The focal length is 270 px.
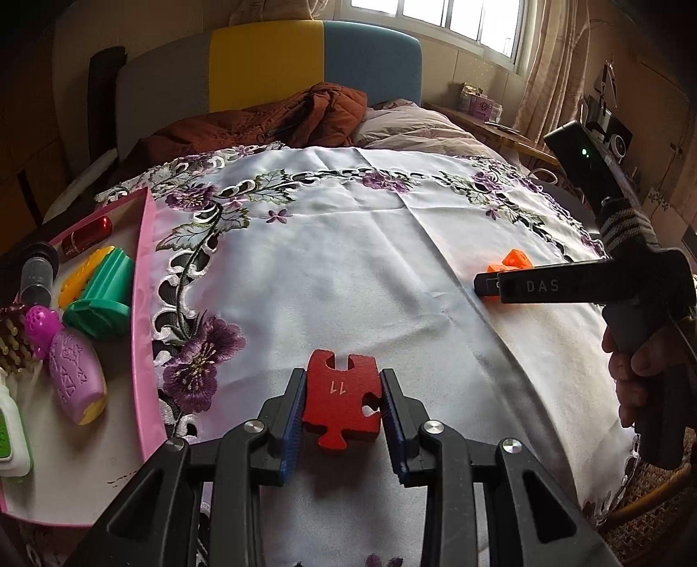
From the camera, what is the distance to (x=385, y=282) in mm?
188

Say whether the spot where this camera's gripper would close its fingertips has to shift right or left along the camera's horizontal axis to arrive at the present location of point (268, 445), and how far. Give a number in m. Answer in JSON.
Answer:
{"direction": "left", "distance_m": 0.022}

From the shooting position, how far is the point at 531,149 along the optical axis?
0.718m

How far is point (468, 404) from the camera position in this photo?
132 mm

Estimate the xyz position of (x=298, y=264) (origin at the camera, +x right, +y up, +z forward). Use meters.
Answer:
(-0.032, 0.029, 0.189)

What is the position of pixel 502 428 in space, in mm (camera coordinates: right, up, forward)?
(91, -71, 122)

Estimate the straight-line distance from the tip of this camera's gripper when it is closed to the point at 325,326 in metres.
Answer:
0.036

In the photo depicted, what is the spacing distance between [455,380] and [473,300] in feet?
0.240

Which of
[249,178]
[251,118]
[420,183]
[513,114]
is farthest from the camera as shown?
[513,114]

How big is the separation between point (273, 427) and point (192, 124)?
0.789m

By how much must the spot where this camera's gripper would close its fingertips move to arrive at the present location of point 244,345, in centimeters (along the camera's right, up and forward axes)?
(-5.5, 1.2, 1.2)

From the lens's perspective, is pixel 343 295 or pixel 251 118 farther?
pixel 251 118

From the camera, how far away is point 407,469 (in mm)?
65

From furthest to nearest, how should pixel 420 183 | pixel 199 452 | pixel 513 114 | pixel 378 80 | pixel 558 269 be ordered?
pixel 513 114 → pixel 378 80 → pixel 420 183 → pixel 558 269 → pixel 199 452

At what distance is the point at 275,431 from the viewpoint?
75 millimetres

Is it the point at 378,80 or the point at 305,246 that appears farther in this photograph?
the point at 378,80

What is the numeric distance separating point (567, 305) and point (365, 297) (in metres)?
0.211

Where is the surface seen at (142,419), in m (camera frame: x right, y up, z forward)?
(-0.084, -0.048, 0.082)

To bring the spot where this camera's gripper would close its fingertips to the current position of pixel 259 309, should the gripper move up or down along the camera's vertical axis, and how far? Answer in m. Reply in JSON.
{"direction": "up", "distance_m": 0.032}

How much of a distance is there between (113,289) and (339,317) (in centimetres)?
15.1

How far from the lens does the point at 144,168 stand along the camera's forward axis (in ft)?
1.528

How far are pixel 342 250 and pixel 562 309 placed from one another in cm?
21.7

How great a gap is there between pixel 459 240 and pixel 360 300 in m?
0.137

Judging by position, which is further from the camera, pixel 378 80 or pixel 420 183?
pixel 378 80

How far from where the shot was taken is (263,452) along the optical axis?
0.229ft

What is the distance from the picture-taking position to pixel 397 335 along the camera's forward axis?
16.0 centimetres

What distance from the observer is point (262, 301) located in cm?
16.5
